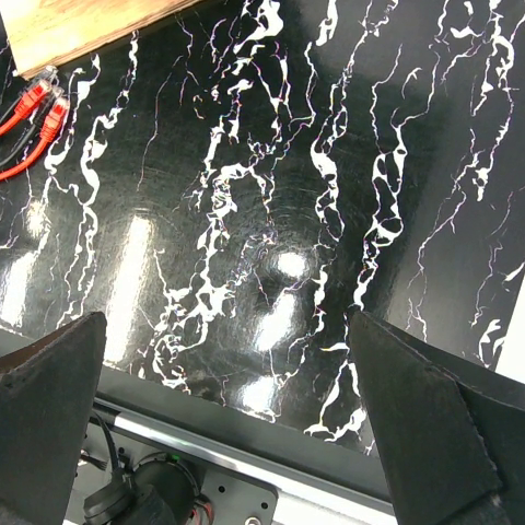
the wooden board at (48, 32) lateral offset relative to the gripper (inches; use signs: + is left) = 6.9
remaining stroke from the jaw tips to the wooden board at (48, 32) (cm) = 36.0
